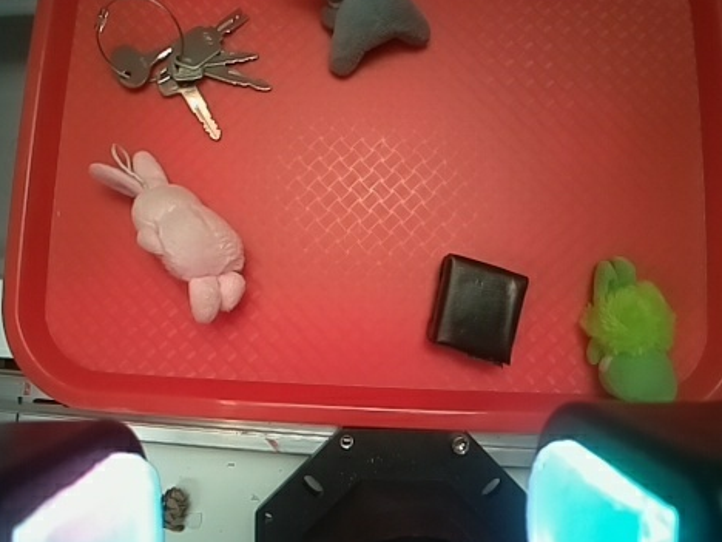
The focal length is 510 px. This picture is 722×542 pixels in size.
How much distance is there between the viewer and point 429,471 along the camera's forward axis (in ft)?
0.860

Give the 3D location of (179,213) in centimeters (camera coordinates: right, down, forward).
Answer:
(-9.5, -3.0, 26.0)

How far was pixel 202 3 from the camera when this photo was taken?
29.8 centimetres

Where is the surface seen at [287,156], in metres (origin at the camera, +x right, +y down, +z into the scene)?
(-0.042, -0.066, 0.291)

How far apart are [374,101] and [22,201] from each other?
210 mm

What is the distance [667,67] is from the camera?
0.993 feet

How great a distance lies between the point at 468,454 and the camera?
0.265 metres

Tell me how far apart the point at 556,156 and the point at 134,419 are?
0.283m

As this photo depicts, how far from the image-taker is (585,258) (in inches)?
11.46

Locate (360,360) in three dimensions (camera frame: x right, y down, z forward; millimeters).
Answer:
(0, 50, 283)

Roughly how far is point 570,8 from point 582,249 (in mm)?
147

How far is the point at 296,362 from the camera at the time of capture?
0.926ft

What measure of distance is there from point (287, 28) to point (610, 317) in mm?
246

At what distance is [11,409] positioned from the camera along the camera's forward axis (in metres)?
0.282

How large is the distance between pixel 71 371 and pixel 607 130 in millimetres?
337

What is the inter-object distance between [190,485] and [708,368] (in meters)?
0.298

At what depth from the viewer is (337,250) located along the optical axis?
0.288 m

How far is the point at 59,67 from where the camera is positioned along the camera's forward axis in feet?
0.944
